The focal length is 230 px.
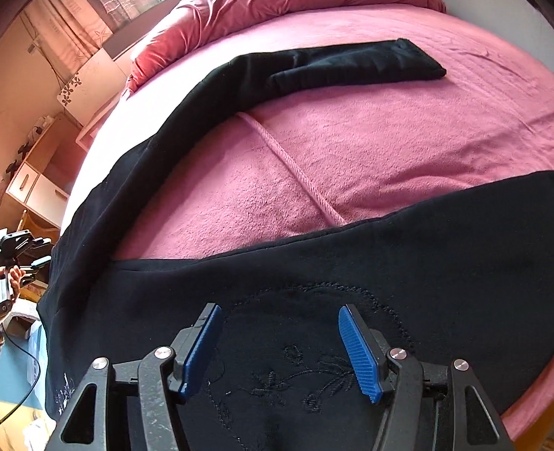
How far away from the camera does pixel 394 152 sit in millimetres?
192

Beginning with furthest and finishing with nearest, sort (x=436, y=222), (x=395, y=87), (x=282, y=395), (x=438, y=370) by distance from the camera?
(x=395, y=87)
(x=436, y=222)
(x=282, y=395)
(x=438, y=370)

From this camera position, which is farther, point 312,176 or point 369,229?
point 312,176

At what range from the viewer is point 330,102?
0.827 ft

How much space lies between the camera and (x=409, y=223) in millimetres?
152

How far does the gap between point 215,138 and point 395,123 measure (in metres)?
0.219

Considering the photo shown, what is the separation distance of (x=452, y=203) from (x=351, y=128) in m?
0.128

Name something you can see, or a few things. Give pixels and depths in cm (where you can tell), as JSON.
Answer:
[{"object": "red duvet", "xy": [243, 10]}, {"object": "wooden bedside cabinet", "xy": [33, 182]}, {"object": "pink bed cover", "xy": [356, 145], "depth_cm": 20.8}]

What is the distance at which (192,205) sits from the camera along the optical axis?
0.772ft

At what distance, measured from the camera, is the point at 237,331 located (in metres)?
0.151

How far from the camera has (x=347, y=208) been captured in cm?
18.5

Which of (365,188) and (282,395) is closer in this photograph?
(282,395)

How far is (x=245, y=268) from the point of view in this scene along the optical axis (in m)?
0.167

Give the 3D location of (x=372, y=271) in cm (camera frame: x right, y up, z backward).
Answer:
(6.6, -3.1, -14.6)

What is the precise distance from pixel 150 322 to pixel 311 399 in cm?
15.6

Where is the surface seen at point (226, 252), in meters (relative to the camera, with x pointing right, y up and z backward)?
(-0.043, -0.022, -0.192)

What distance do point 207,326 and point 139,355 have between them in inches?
5.65

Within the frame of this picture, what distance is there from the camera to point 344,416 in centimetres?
10.2
